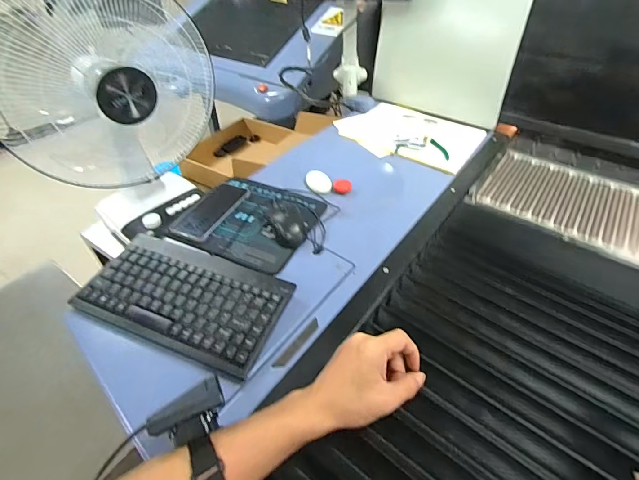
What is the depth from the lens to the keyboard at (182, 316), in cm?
52.0
